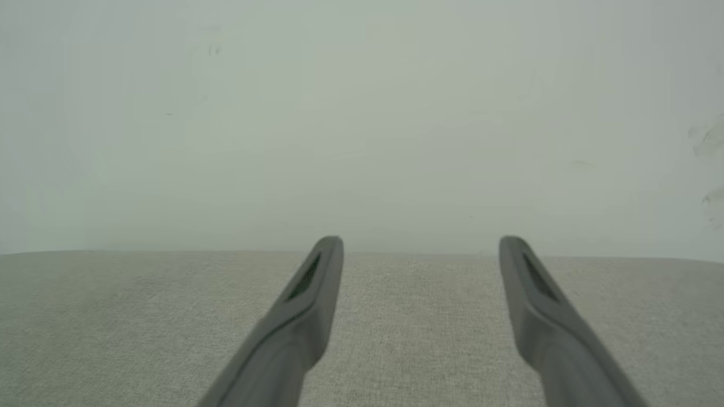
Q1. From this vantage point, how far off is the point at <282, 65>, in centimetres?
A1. 62.3 centimetres

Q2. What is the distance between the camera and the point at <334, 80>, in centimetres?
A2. 60.9 centimetres

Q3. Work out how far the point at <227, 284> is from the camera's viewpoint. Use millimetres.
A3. 441 millimetres

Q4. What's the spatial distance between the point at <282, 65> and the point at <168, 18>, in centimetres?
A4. 19.0 centimetres

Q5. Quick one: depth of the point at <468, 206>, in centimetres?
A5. 61.6 centimetres

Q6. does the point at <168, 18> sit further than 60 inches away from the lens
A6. no

